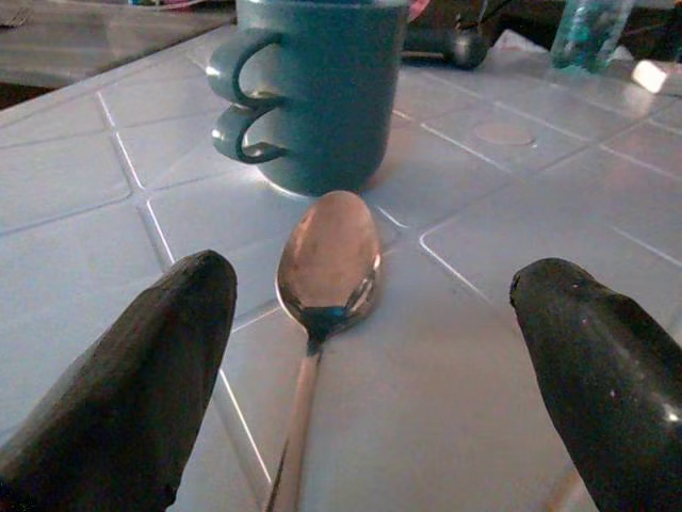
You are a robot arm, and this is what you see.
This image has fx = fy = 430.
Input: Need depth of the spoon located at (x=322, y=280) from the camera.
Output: Approx. 16 centimetres.
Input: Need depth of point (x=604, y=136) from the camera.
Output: Approx. 33 centimetres.
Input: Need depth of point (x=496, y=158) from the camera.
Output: Approx. 28 centimetres.
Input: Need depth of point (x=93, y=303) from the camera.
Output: Approx. 15 centimetres.
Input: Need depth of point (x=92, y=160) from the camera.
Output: Approx. 24 centimetres.
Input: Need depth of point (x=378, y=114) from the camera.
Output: Approx. 20 centimetres.
